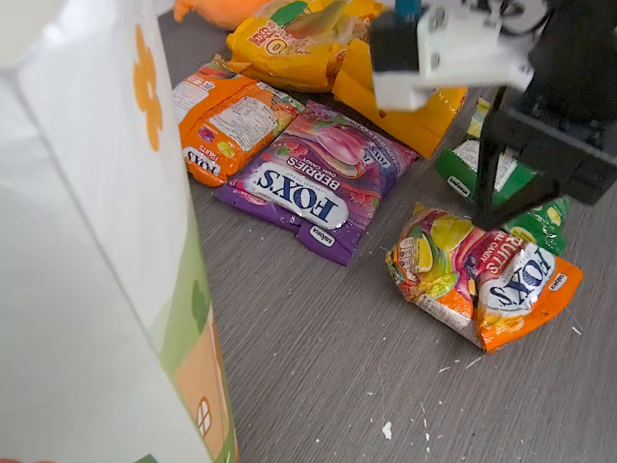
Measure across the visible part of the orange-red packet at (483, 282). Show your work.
True size ≈ 12.8 cm
Opposite edges: (402, 236), (549, 319)
Size in pixels = √((549 - 402)² + (319 - 236)²) = 169 px
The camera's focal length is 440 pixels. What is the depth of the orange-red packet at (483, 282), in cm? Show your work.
Distance = focal length · true size / size in pixels = 440 · 12.8 / 169 = 33.3 cm
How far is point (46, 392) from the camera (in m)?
0.10
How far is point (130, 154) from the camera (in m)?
0.09
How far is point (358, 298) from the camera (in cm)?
36.5
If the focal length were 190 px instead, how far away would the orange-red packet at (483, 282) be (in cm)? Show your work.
Distance = focal length · true size / size in pixels = 190 · 12.8 / 169 = 14.4 cm
